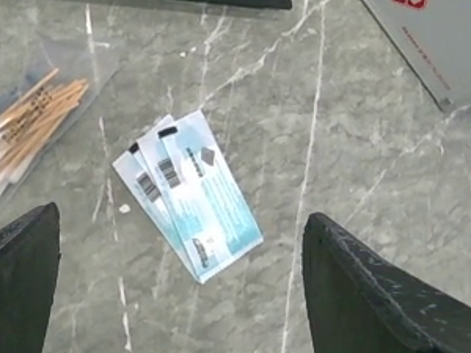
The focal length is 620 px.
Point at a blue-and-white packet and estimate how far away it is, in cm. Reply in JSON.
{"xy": [204, 201], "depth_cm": 41.8}
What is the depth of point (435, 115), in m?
0.578
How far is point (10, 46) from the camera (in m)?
0.374
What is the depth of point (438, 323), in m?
0.081
